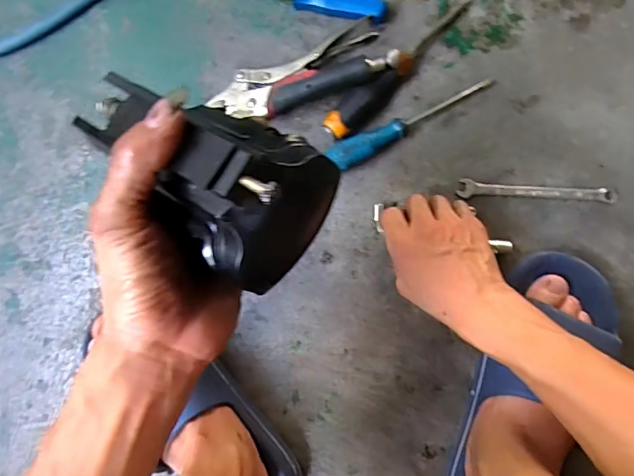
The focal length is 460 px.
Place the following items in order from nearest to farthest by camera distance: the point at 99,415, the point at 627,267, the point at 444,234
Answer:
the point at 99,415 → the point at 444,234 → the point at 627,267

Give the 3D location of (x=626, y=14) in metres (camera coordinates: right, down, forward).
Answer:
(0.312, -0.225, 0.474)

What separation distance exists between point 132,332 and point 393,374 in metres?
0.33

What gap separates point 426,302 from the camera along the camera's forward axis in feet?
1.35

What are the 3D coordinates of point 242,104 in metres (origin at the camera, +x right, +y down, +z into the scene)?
(-0.079, -0.142, 0.493)

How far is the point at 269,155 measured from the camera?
222mm

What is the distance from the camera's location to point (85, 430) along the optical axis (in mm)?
225

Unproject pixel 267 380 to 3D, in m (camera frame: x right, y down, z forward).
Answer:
(-0.054, 0.157, 0.506)

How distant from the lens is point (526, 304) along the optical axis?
1.231ft

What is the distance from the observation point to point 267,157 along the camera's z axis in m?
0.22

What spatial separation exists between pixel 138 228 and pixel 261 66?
0.35 meters

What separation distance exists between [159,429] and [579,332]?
1.213ft

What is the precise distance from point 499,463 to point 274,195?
1.035 feet

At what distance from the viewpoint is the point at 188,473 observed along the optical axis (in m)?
0.37

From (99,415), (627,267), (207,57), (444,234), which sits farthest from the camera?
(207,57)

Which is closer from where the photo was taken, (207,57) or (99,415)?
(99,415)

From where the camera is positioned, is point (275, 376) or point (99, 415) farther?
point (275, 376)

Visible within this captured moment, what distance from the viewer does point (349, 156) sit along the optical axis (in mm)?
468

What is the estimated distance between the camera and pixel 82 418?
0.23 meters

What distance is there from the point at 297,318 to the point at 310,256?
69 millimetres

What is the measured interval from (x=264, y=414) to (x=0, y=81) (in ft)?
1.63

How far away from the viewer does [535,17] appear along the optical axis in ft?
1.58
